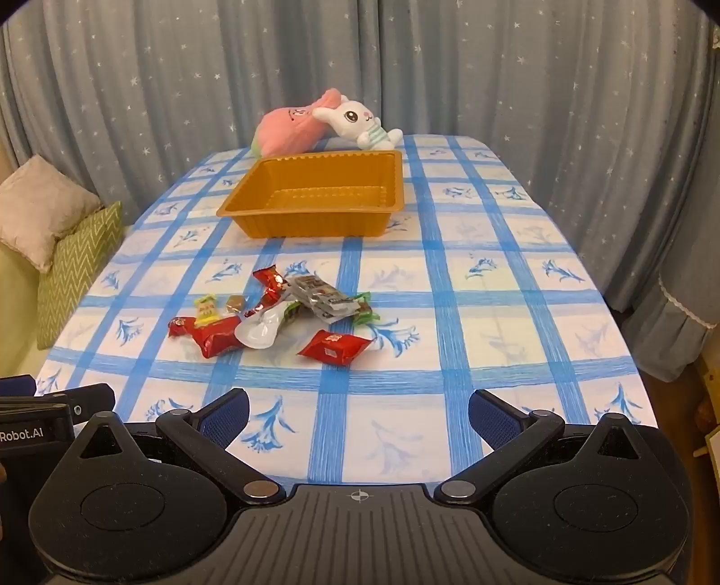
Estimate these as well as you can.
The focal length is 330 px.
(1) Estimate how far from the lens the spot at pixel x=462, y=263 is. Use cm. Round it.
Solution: roughly 43 centimeters
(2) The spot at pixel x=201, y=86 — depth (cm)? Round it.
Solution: roughly 76 centimeters
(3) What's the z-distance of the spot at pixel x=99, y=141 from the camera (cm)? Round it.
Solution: roughly 84 centimeters
